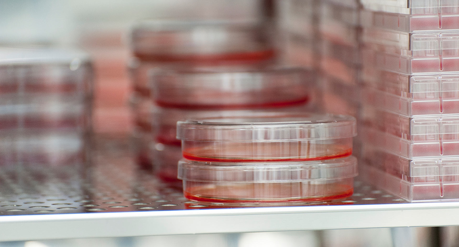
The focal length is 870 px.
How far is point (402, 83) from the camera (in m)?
0.464
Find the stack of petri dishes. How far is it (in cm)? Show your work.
Position in the image: (267, 159)
Opposite edges: (179, 161), (355, 159)
Apparent size = √((355 - 179)² + (161 - 159)²) = 176 px
True size ≈ 9.3 cm
Depth = focal length × true size / apparent size = 870 × 9.3 / 176 = 46.0 cm
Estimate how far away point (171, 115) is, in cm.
55.5
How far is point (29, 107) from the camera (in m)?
0.579
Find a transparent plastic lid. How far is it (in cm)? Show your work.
Position in the image: (267, 171)
Opposite edges: (178, 174), (355, 170)
Apparent size = √((355 - 178)² + (174 - 170)²) = 177 px
True size ≈ 9.3 cm
Depth = focal length × true size / apparent size = 870 × 9.3 / 177 = 45.7 cm
